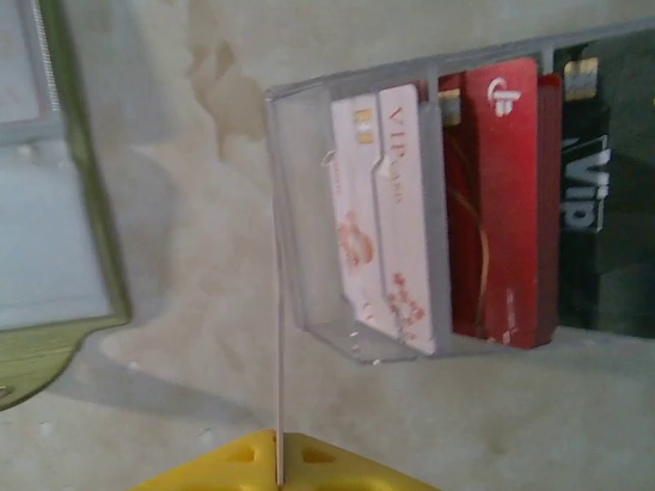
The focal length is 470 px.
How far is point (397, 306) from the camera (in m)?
0.173
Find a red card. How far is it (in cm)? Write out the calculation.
Pixel: (501, 204)
Opposite edges: (499, 65), (499, 341)
Size in the image = 341 - 65 = 276 px
Real size ≈ 9.2 cm
Distance = focal length · real size / size in the image = 470 · 9.2 / 276 = 15.7 cm
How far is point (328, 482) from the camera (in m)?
0.071
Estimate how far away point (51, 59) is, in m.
0.173
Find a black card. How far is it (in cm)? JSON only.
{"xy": [601, 204], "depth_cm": 15.0}
